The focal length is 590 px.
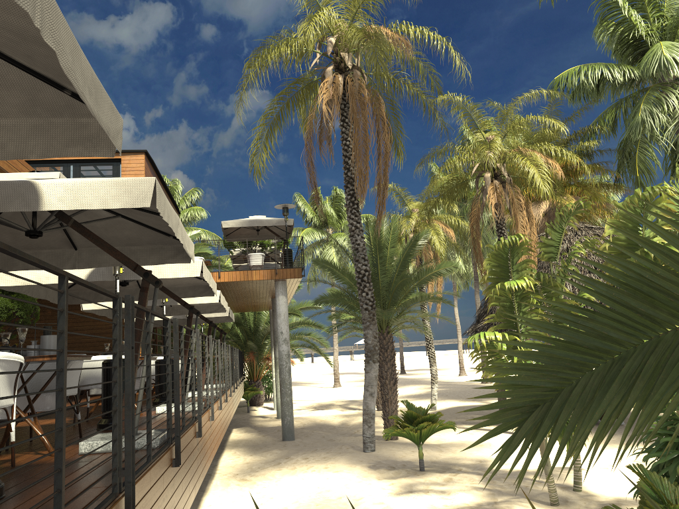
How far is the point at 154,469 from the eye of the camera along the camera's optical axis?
3.78m

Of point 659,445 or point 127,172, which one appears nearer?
point 659,445

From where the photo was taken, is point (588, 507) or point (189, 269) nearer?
point (189, 269)

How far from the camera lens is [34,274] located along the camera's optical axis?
696 centimetres

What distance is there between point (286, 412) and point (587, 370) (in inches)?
675

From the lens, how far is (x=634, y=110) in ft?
68.9

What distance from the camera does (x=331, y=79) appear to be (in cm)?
1519

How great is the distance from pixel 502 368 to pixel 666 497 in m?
3.83

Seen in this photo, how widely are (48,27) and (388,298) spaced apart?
47.8 ft

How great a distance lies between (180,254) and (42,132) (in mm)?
3382

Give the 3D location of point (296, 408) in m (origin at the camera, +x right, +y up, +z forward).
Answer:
(-2.05, -7.93, 28.18)

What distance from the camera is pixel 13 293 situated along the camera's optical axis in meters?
11.7

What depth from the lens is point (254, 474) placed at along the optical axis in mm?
12495

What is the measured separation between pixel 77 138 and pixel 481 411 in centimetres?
2148

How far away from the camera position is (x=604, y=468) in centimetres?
1149

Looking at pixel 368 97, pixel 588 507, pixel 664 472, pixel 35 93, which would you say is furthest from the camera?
pixel 368 97

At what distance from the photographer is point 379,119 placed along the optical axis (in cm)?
1519

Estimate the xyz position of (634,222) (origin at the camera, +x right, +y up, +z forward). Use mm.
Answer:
(3216, 228, 6415)

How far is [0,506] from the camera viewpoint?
9.37 ft

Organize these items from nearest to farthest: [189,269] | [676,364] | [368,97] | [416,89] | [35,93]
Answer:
[676,364], [35,93], [189,269], [368,97], [416,89]

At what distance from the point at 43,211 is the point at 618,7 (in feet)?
77.0

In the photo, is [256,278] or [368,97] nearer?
[368,97]

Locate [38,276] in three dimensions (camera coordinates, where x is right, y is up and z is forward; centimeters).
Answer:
(-357, -40, 696)
